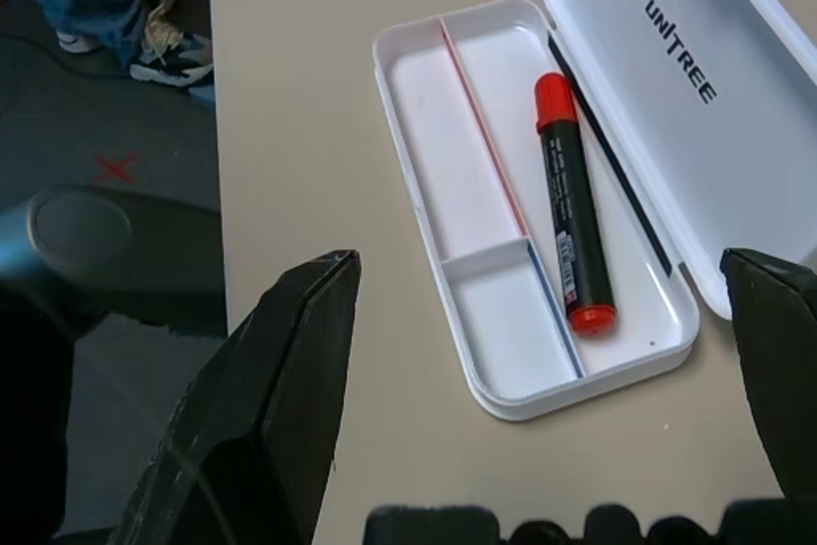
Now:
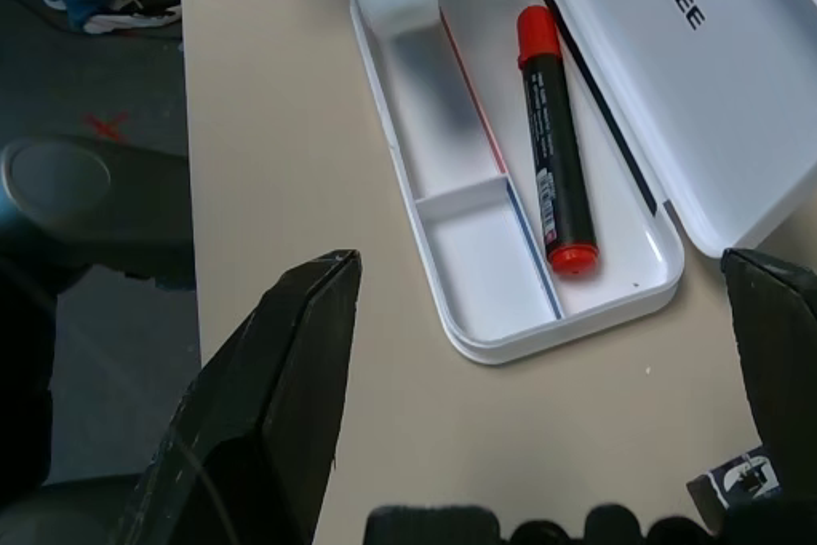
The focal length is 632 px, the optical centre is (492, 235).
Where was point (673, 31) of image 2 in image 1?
[686, 104]
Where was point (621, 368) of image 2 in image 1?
[640, 425]
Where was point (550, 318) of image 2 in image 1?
[572, 377]
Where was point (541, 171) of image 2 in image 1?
[560, 234]
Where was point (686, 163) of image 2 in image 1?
[700, 228]
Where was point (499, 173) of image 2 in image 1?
[521, 235]
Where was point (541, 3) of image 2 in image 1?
[557, 71]
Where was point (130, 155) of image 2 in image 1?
[150, 205]
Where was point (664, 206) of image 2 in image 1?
[679, 268]
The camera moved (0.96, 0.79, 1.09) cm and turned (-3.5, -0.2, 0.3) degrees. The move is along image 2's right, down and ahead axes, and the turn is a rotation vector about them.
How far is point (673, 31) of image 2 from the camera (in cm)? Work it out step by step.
Match in image 1: (686, 104)
Lens distortion: small
Corrected for the turn = (686, 104) rotated by (3.5, 0.2, -0.3) degrees = (691, 62)
Disparity in y = 62 - 31 = 31 px
Pixels from centre = 62 - 235 = -173 px
Depth = (focal length * move down - pixels from centre * move ahead) / disparity = (632 * 0.79 - (-173) * 1.09) / 31 = (499.28 - (-188.57)) / 31 = 687.85 / 31 = 22.2 cm
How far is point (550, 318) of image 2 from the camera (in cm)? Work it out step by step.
Match in image 1: (572, 377)
Lens distortion: small
Corrected for the turn = (572, 377) rotated by (3.5, 0.2, -0.3) degrees = (574, 337)
Disparity in x = 574 - 550 = 24 px
Pixels from centre = 574 - 492 = 82 px
Depth = (focal length * move right - pixels from centre * move ahead) / disparity = (632 * 0.96 - 82 * 1.09) / 24 = (606.72 - 89.38) / 24 = 517.34 / 24 = 21.6 cm
